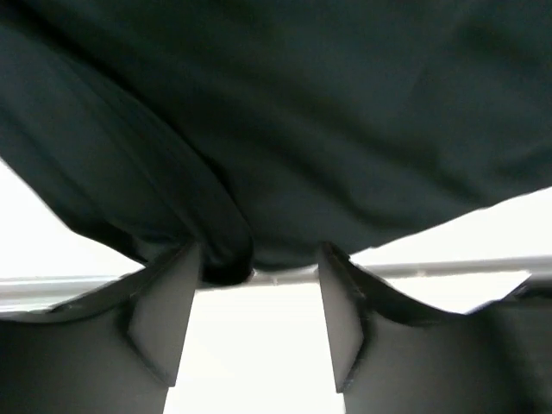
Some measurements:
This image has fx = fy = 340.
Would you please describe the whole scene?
A large piece of dark fabric with soft folds fills the upper part of the view, over a very bright white background. Two dark gripper fingers reach in from the lower corners, and a pale grey strip runs across behind them. The picture is somewhat blurry.
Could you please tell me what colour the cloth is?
Very dark, almost black, with a greenish tint
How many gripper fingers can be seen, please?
There are two gripper fingers in view.
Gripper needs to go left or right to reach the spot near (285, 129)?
right
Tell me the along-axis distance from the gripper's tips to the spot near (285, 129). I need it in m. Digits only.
0.07
